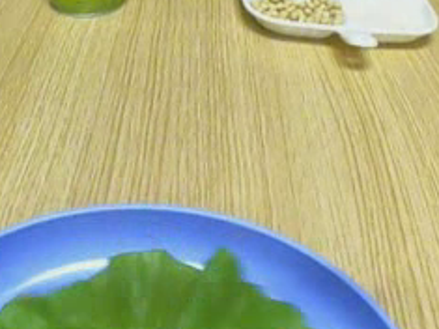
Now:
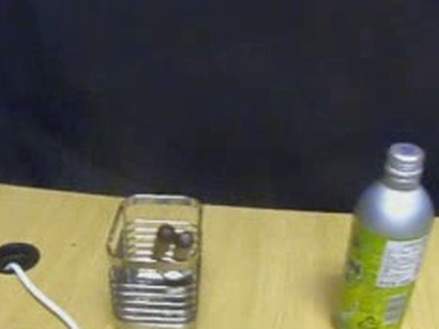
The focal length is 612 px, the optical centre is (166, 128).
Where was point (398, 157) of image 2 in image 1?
out of view
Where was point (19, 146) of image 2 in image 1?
out of view
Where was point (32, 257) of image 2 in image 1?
out of view
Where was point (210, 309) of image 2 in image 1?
out of view
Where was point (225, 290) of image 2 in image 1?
out of view
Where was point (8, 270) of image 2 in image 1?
out of view
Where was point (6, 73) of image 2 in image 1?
out of view
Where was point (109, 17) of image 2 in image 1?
out of view
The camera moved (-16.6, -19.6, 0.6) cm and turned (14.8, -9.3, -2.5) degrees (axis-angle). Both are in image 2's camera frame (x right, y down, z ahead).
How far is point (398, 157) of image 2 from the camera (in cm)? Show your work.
Same point in image 1: out of view, so can't triangulate
Depth ~ 43.8 cm
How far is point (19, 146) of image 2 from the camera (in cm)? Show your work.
Same point in image 1: out of view, so can't triangulate
Depth ~ 100.8 cm
